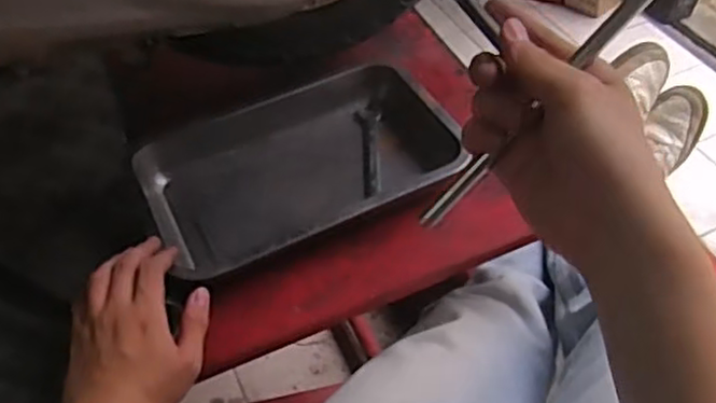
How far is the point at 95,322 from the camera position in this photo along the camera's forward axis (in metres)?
0.588

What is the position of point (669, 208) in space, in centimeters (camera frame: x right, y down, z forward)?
(14.5, 0.3, 32.4)

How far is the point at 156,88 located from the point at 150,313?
31.2 cm

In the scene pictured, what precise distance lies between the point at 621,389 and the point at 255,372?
913 mm

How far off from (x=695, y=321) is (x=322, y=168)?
19.34 inches

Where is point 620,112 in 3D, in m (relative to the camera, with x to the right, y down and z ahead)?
(0.124, -0.042, 0.335)

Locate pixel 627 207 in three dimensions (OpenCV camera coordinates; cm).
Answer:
(12.7, 0.3, 33.2)

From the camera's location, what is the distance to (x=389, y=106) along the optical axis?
826mm

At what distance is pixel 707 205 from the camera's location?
1.305 meters

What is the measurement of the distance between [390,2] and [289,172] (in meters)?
0.220

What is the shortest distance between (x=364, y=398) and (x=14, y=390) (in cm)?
28.6

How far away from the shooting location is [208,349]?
23.71 inches

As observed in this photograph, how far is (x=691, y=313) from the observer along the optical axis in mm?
325

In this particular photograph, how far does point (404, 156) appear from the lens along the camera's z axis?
2.521ft

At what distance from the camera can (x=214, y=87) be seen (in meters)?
0.823

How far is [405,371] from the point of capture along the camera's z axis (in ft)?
1.976

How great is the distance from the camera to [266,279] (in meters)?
0.665

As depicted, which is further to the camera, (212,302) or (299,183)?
(299,183)

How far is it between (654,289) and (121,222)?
21.57 inches
